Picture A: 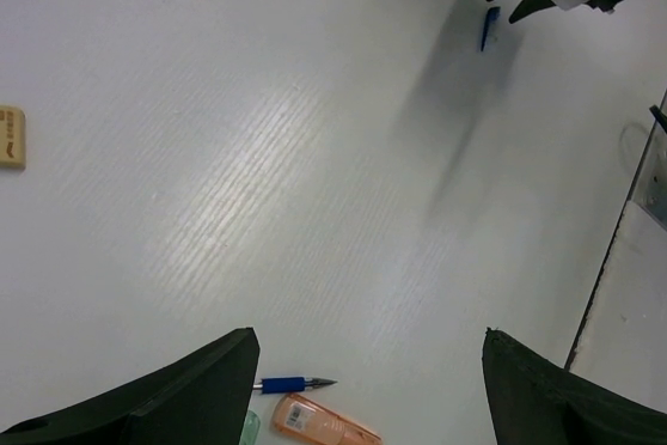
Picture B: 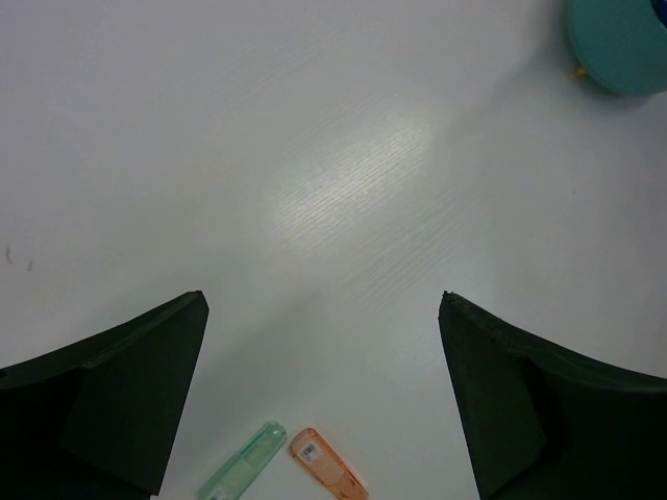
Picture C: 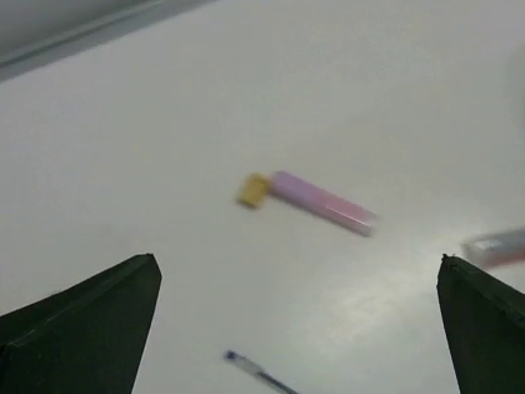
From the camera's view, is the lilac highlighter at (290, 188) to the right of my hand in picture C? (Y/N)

N

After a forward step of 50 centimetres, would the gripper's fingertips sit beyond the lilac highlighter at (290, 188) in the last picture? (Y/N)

Y

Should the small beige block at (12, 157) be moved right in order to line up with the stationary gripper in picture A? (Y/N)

Y

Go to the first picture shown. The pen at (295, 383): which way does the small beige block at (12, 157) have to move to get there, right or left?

right

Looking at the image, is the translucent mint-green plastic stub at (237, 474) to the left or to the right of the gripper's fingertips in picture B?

left

